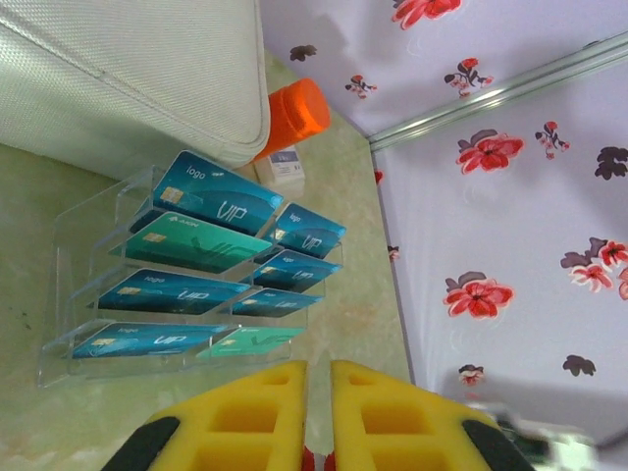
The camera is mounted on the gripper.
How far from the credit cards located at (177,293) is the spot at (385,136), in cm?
About 68.5 centimeters

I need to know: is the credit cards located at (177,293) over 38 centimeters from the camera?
No

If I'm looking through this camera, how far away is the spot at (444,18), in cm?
About 55.6 centimeters

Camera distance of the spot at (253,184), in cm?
About 23.8 centimeters

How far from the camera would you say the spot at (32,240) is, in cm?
About 22.8 centimeters

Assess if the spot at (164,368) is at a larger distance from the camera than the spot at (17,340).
Yes

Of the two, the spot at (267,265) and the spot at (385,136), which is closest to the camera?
The spot at (267,265)

